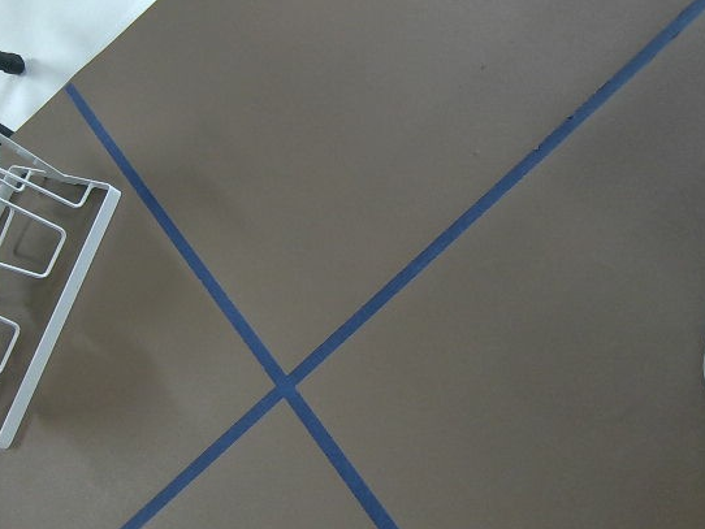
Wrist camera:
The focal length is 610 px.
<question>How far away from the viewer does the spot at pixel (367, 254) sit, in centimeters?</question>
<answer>42.4</answer>
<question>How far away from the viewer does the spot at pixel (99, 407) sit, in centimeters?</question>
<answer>45.2</answer>
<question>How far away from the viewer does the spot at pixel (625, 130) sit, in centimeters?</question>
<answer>39.4</answer>
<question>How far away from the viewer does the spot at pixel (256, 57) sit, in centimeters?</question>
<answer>52.3</answer>
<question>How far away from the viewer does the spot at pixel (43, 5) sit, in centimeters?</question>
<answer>84.7</answer>
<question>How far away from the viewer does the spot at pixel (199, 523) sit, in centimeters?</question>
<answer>39.5</answer>
